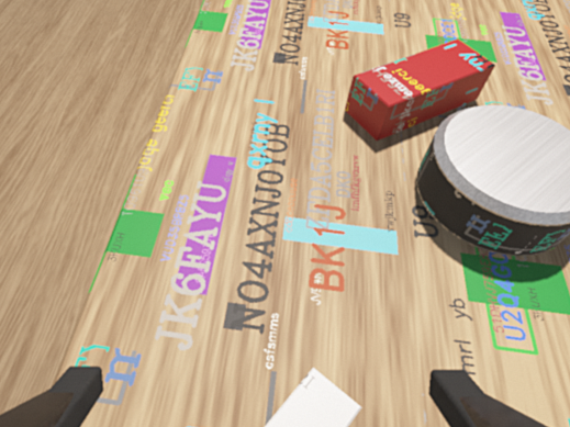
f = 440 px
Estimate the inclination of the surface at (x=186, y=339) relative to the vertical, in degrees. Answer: 90 deg.
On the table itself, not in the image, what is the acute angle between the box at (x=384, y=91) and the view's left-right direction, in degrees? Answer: 33 deg.
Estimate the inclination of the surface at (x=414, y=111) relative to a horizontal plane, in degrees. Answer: 90 deg.
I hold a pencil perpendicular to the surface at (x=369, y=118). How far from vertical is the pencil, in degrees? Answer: 90 deg.
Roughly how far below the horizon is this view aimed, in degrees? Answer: 51 deg.
